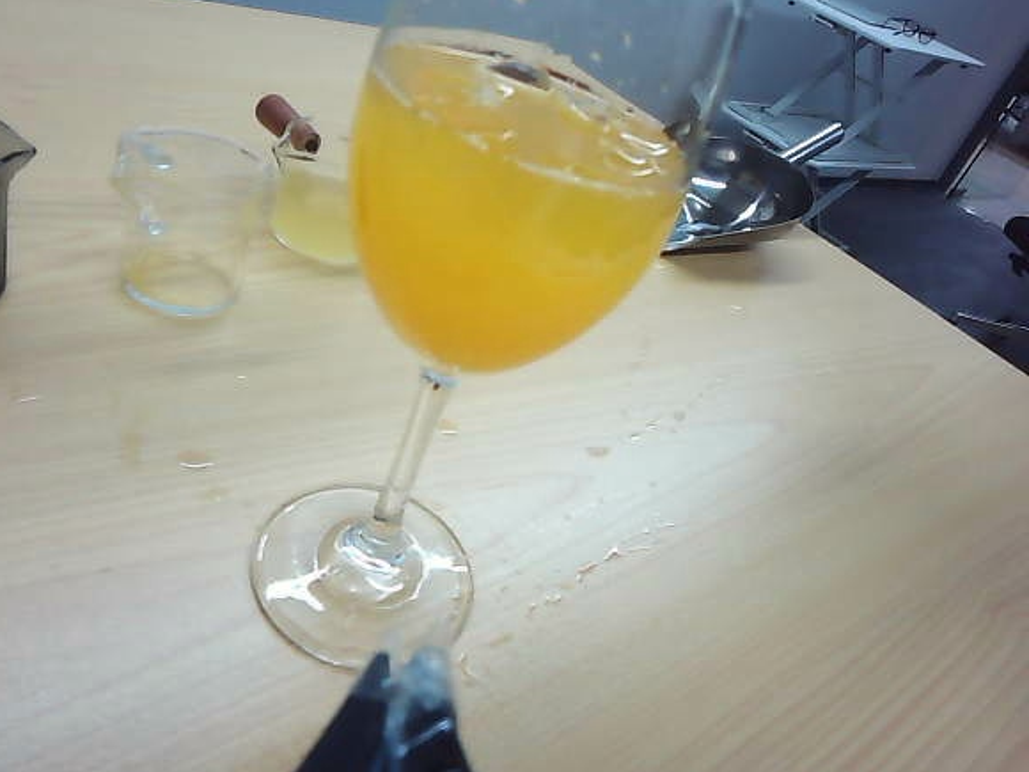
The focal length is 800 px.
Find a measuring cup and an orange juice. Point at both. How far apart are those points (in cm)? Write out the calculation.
Measuring cup: pixel (199, 192), depth ≈ 42.1 cm
Orange juice: pixel (518, 201), depth ≈ 15.9 cm
Gap across the image ≈ 16.3 cm
Depth gap = 42.1 − 15.9 = 26.2 cm
Distance = √(gap across the image² + depth gap²) = √(16.3² + 26.2²) = 30.9 cm
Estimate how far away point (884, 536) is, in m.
0.381
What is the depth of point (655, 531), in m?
0.331
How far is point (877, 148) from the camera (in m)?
3.193
